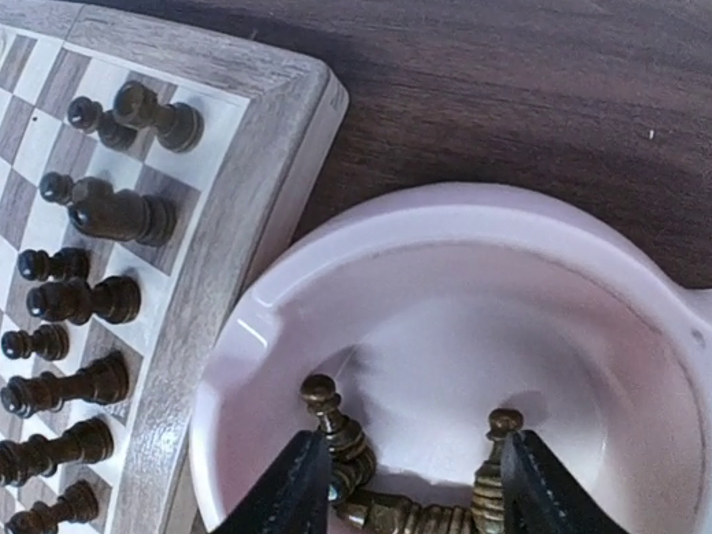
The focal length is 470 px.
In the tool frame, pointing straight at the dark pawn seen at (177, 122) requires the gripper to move up.
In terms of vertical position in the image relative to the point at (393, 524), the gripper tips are further up.
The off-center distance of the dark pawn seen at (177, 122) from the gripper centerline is 8 cm left.
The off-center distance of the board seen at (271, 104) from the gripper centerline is 5 cm left.
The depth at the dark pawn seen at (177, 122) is 14 cm.
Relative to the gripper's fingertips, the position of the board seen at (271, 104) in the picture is higher.
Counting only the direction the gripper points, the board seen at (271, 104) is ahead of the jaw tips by 8 cm.
